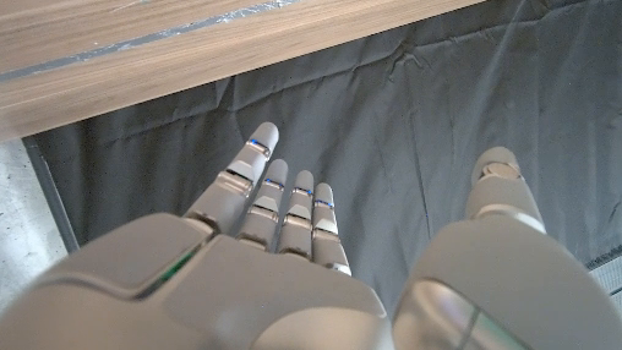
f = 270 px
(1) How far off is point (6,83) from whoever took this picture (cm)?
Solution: 30.2 cm
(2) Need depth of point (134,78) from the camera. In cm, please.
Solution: 40.6 cm
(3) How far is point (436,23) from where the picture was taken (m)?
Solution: 0.633 m
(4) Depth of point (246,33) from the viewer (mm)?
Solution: 372 mm
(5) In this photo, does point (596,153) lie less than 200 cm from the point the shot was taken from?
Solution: Yes
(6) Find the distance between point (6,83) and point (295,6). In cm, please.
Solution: 30.9 cm
